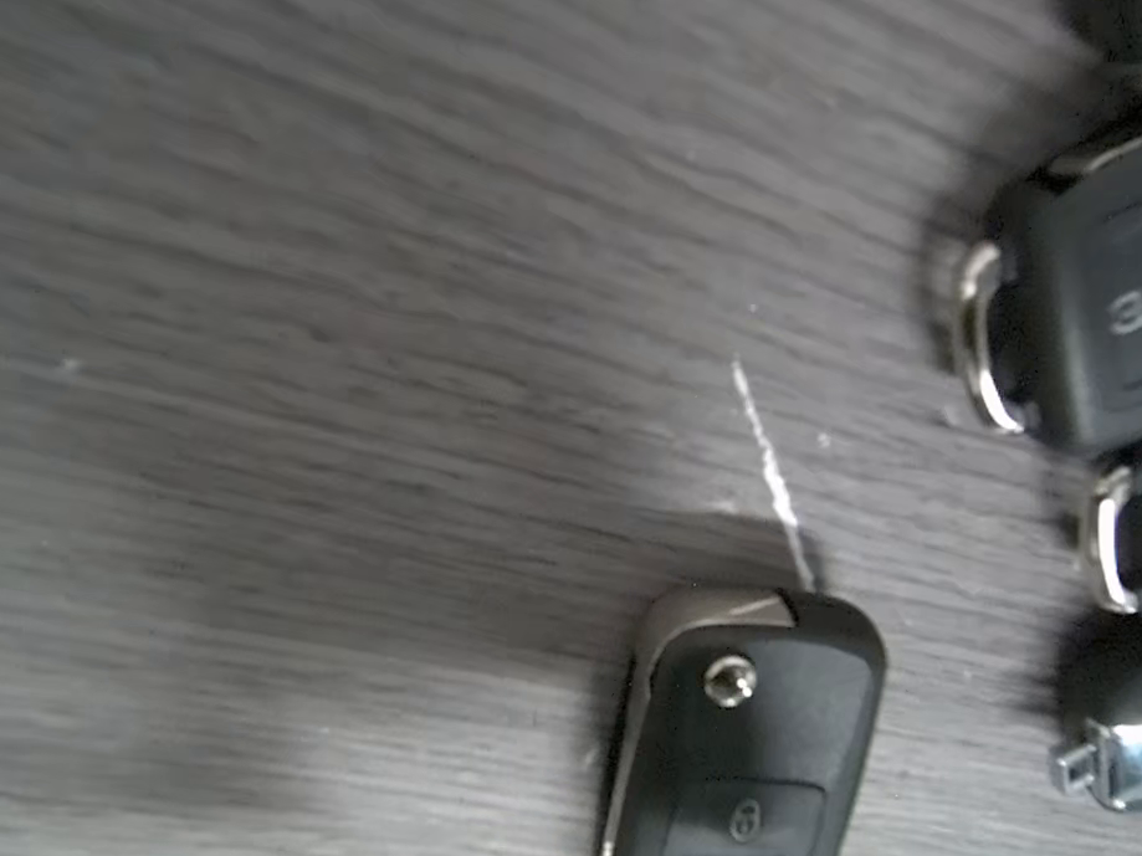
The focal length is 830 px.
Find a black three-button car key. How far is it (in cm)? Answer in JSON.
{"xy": [758, 673], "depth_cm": 9.8}
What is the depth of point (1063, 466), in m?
0.114
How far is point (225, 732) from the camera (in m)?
0.107
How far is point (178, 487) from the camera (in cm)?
9.3
